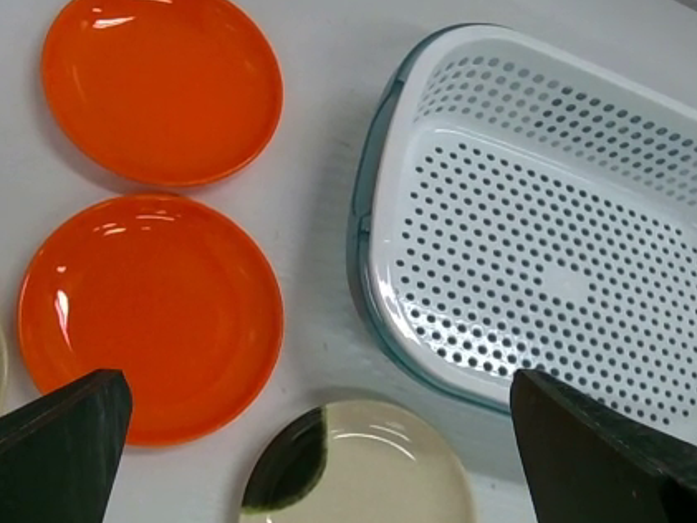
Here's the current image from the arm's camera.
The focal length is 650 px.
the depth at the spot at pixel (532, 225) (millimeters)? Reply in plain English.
The camera is 496 mm from the spot at pixel (532, 225).

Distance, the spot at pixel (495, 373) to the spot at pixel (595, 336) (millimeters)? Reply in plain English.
Close to 92 mm.

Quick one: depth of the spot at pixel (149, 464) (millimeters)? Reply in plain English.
Approximately 368 mm.

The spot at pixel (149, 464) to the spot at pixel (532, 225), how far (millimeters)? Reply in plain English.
About 320 mm, straight-line.

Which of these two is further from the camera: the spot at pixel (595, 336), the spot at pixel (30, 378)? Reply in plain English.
The spot at pixel (595, 336) is further away.

